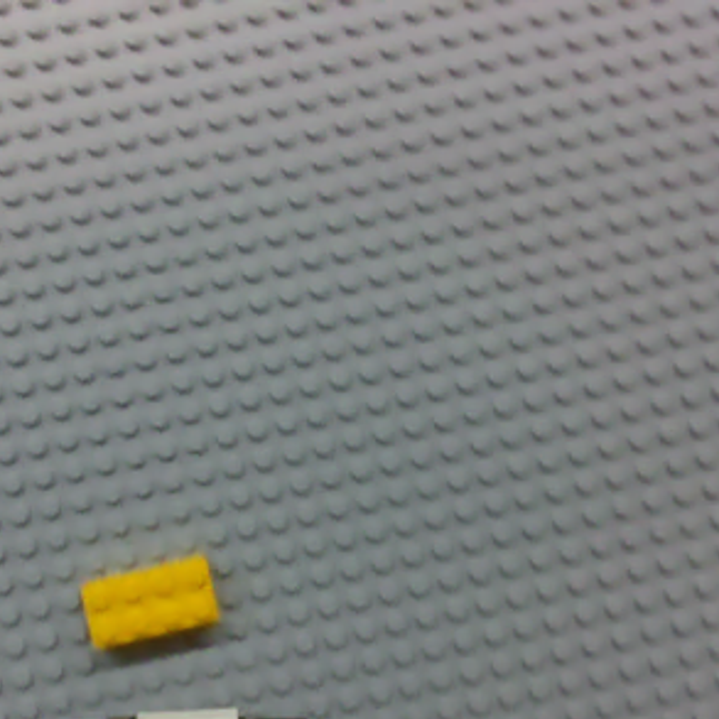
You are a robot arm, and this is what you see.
From the lens, the orange-yellow block is about 27.5cm away.
To fit around the orange-yellow block, the fingers should spread 1.8cm.
At its longest, the orange-yellow block measures roughly 3.3cm.
